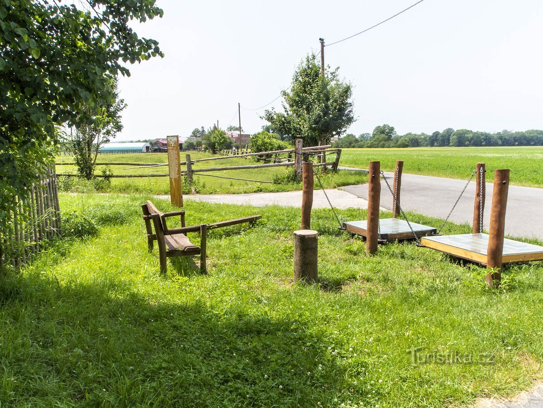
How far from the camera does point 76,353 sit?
3.01 meters

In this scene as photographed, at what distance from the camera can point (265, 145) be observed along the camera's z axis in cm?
3606

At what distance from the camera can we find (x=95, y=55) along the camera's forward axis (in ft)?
11.8

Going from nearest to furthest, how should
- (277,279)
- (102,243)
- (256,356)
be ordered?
(256,356) → (277,279) → (102,243)

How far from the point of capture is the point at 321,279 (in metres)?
5.33

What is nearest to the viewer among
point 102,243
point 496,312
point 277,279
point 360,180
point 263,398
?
point 263,398

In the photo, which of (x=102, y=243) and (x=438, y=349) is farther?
(x=102, y=243)

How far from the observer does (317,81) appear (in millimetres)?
22016

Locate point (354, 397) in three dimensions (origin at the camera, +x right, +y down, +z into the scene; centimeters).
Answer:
(60, 138, 279)

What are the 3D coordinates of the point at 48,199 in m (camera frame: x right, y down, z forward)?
(-3.82, -0.07, 6.68)

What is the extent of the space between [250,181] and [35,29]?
15384mm

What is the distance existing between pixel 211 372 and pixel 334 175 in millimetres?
16035

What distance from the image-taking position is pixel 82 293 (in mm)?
4230

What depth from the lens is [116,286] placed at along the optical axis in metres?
4.62

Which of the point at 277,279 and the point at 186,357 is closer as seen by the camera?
the point at 186,357

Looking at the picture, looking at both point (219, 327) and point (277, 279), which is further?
point (277, 279)

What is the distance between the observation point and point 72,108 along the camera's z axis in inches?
141

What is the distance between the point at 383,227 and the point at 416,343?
443 cm

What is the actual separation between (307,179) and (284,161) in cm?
2386

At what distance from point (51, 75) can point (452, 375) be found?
409cm

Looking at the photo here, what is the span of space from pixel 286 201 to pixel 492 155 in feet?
195

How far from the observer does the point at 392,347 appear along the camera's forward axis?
3383 mm

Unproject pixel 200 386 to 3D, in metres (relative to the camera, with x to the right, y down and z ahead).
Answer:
(-0.51, 1.31, 2.80)
